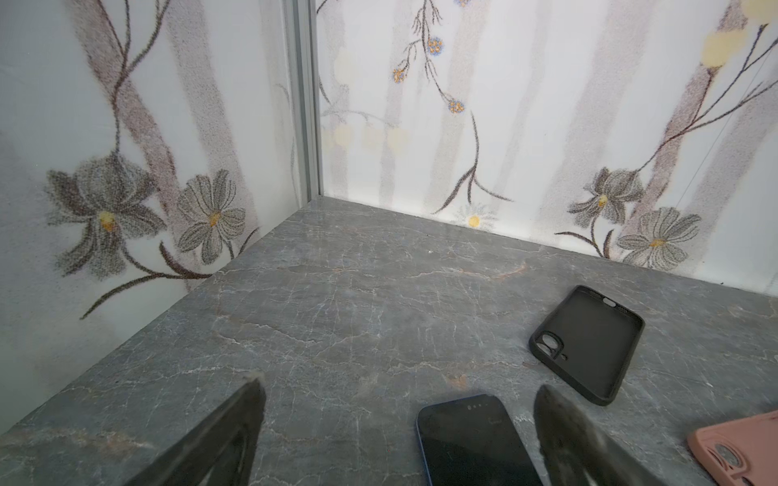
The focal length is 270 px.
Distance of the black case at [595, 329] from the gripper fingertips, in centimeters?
roughly 29.4 centimetres
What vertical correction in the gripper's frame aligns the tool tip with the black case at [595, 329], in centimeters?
down: 12.5 centimetres
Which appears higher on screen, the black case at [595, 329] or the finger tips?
the black case at [595, 329]
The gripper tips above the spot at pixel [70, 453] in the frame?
yes
